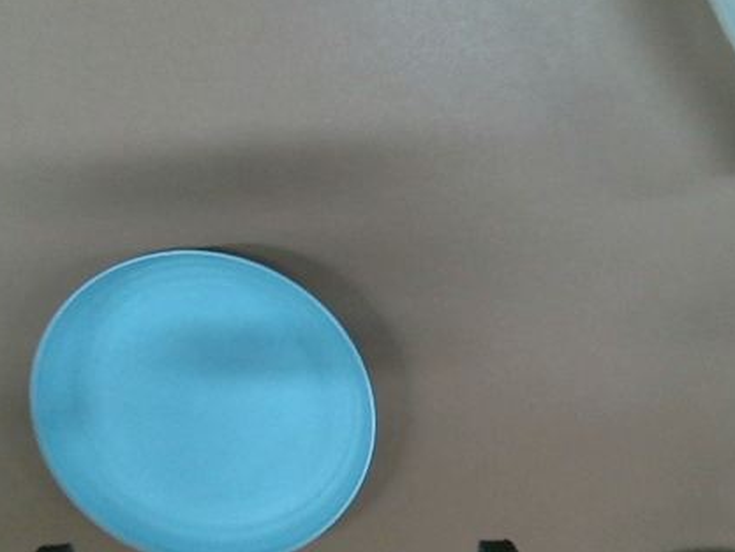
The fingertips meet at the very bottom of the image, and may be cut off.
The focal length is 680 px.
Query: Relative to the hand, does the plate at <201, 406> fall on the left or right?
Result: Left.
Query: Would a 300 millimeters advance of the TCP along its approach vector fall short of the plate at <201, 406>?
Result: Nope.
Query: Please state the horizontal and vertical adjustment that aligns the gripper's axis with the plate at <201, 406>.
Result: Left by 62 millimeters and down by 32 millimeters.
